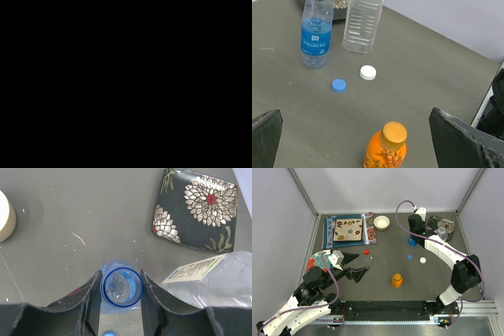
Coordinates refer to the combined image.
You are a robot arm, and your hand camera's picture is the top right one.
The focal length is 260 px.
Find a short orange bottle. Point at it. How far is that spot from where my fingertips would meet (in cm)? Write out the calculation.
Where the fingertips would meet: pixel (354, 115), depth ≈ 14.9 cm
Short orange bottle: pixel (385, 154), depth ≈ 40.8 cm
Forward = object depth - fingertip depth = 40.8 - 14.9 = 25.9 cm
Right of the fingertips ≈ 5.1 cm
Down from the fingertips ≈ 9.4 cm
Distance = sqrt(forward^2 + right^2 + down^2) = sqrt(25.9^2 + 5.1^2 + 9.4^2) = 28.0 cm
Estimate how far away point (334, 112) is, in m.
0.55
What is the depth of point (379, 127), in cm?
54.3
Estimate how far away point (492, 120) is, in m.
0.54
